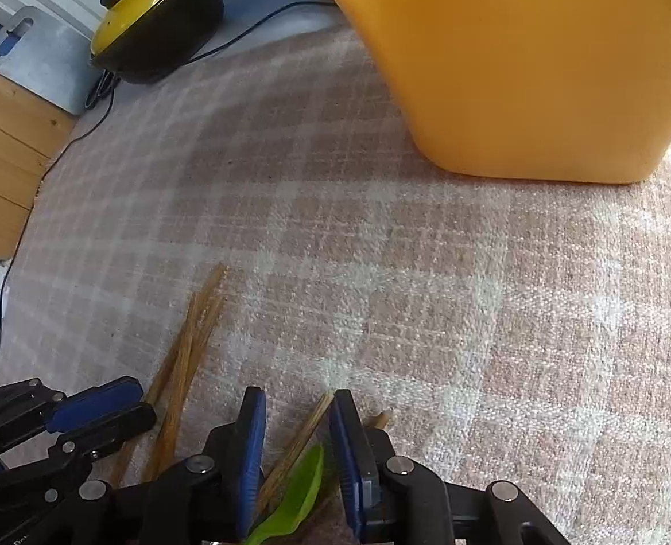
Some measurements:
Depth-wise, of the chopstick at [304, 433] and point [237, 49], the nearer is the chopstick at [304, 433].
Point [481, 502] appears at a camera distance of seven centimetres.
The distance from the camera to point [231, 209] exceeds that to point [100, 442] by six centimetres.
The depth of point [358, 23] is eight centimetres.
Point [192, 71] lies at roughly twenty-eight centimetres from the camera.
